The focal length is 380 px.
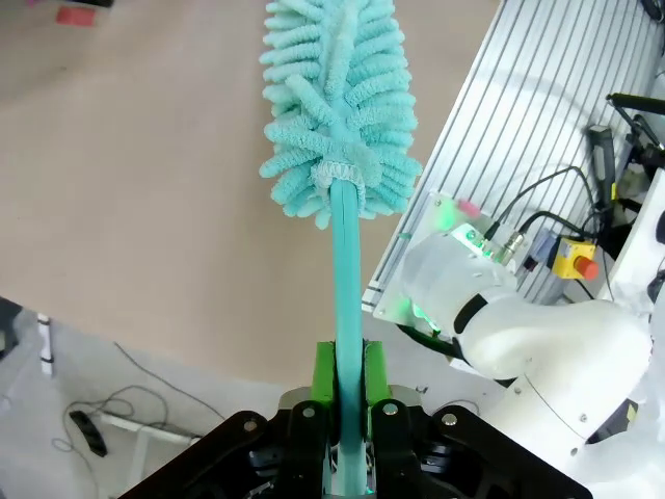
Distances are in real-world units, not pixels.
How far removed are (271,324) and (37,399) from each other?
1.988 meters

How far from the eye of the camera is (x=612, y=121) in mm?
587

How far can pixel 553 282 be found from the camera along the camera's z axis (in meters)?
0.709

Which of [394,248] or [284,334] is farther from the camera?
[394,248]

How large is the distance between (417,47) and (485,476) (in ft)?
1.319

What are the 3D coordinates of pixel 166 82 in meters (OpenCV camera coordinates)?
(-0.176, -0.178, 0.331)

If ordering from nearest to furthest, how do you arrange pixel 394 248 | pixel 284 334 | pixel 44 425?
pixel 284 334 < pixel 394 248 < pixel 44 425

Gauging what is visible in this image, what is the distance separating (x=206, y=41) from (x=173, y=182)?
0.154 m

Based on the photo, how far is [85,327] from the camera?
0.422 meters

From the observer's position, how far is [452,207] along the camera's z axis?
0.595 meters

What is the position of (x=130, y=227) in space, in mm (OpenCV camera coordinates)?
(-236, -33, 384)

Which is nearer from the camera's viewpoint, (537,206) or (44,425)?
(537,206)

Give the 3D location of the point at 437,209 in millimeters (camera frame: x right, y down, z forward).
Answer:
(161, -75, 594)

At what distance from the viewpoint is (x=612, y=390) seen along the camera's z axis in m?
0.276

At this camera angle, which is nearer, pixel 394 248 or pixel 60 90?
pixel 60 90

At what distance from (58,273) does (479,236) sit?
62.3 cm

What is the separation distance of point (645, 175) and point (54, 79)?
102.0 centimetres

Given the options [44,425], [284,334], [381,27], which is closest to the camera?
[381,27]

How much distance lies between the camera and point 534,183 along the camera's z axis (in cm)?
61.1

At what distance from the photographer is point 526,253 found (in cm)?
66.1

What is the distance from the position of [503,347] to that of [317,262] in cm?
24.1

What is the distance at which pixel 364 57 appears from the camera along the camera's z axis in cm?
13.1

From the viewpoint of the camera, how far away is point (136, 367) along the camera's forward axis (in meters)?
1.493
